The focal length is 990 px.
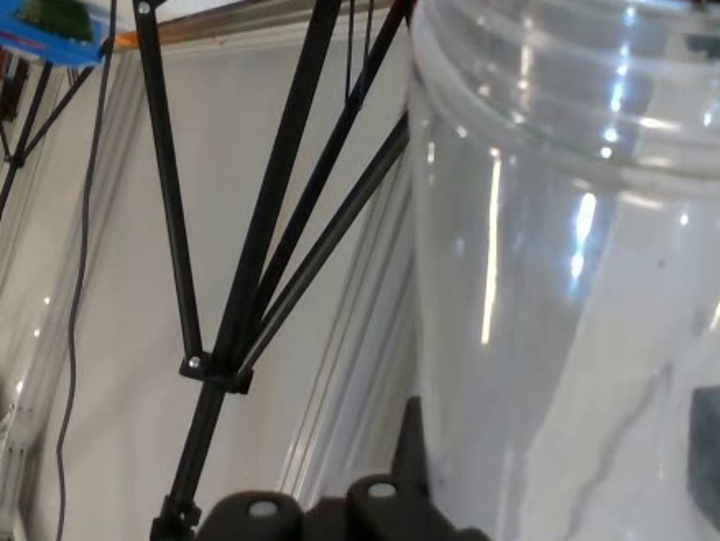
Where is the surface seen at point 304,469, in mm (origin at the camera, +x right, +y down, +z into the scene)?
(-60, 219, 1094)

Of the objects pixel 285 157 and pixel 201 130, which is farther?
pixel 201 130

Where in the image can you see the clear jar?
(650, 254)

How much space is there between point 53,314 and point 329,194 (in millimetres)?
2061

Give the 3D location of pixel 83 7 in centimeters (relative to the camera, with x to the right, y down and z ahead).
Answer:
(-50.7, -48.3, 185.0)

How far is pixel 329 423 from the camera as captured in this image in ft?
3.555

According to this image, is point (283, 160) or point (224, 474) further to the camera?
point (224, 474)

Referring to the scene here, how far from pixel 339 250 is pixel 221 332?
0.337m

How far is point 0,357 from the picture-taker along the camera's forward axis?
4.101 metres

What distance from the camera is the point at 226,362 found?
33.17 inches

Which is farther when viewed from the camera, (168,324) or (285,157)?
(168,324)

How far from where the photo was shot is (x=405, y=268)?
3.513 feet

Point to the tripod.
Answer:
(257, 204)

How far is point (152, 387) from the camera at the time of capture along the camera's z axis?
216.8 centimetres

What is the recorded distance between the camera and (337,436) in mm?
1087

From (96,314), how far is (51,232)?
0.859 m

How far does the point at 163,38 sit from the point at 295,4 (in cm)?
79.2

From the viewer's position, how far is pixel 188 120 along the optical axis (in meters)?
2.213

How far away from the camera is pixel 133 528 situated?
2085mm
